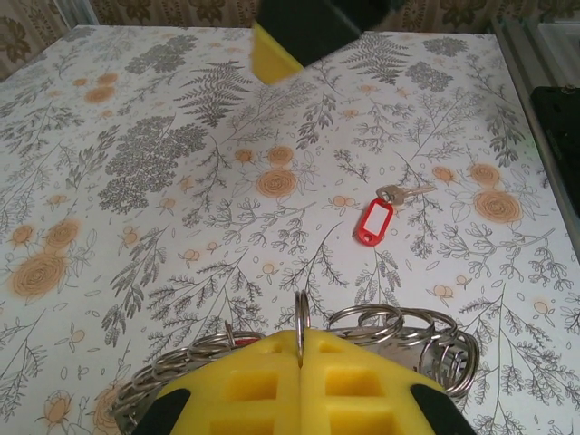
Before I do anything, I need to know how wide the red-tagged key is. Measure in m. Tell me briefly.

Roughly 0.021 meters.

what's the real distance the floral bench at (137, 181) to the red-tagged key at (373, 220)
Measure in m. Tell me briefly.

It's about 0.239 meters.

